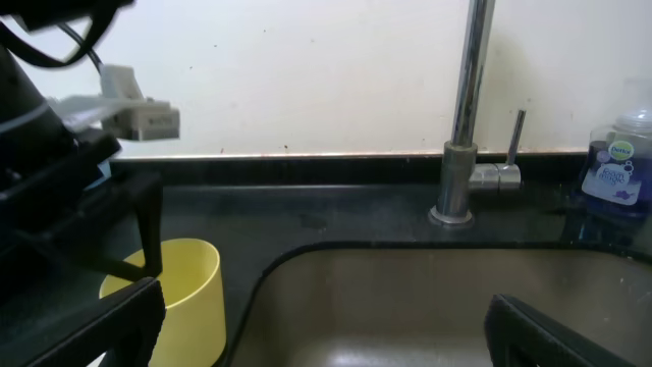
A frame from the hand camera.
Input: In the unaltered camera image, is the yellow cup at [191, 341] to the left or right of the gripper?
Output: left
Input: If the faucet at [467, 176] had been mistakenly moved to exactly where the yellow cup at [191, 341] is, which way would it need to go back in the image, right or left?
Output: right
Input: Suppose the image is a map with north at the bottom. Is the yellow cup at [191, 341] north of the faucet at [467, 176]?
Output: yes
